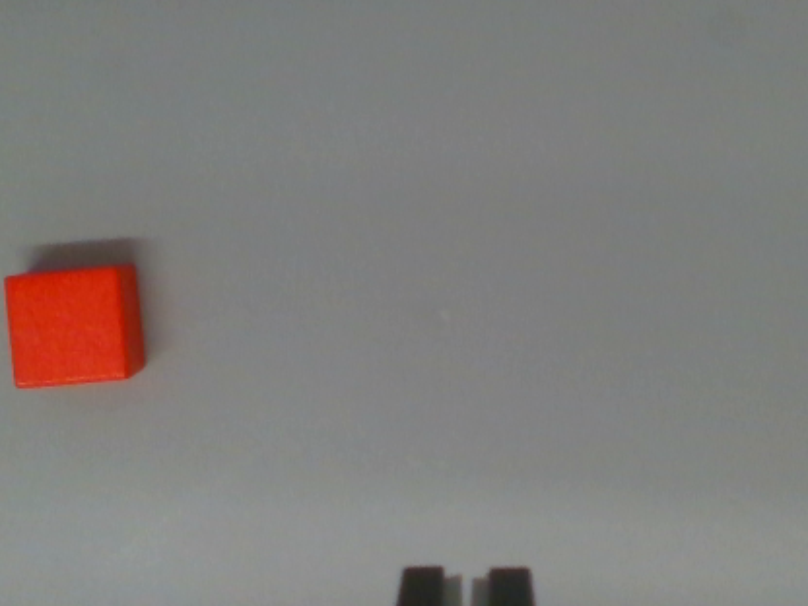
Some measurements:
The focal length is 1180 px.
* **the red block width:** 48 mm
